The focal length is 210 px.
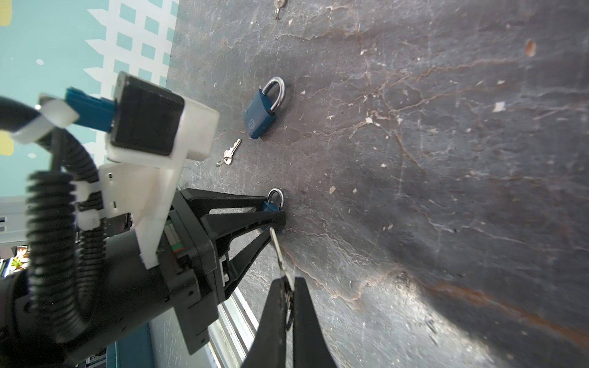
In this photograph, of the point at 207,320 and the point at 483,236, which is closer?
the point at 483,236

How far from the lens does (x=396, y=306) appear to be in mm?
126

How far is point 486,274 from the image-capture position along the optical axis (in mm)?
99

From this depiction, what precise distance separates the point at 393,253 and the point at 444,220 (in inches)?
1.36

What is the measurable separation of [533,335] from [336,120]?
14.6 centimetres

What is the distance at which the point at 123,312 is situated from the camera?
4.48 inches

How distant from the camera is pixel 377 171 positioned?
13.9 centimetres

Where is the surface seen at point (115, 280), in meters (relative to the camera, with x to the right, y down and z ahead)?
(-0.096, 0.054, 0.114)

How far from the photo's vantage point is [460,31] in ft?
0.36

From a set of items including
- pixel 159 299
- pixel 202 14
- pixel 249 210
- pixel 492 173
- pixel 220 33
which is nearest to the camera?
pixel 492 173

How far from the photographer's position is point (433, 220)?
11.5 cm

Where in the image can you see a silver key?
(277, 248)

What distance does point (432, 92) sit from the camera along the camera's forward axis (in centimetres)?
11.9

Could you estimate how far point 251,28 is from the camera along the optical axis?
259mm

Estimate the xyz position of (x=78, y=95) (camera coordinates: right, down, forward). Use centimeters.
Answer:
(-8.8, -3.1, 8.5)

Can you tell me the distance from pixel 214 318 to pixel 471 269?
14.7cm

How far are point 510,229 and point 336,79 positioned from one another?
0.446 ft

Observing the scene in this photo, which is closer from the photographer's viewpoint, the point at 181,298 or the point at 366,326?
the point at 181,298
